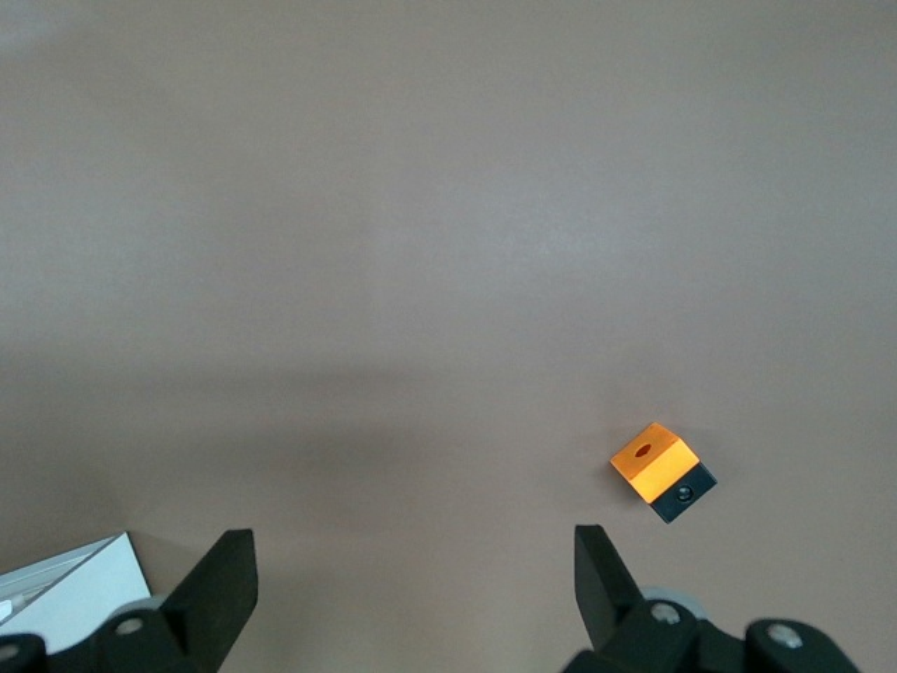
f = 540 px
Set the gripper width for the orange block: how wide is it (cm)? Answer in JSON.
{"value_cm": 7.1}
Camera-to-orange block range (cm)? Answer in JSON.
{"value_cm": 57.2}
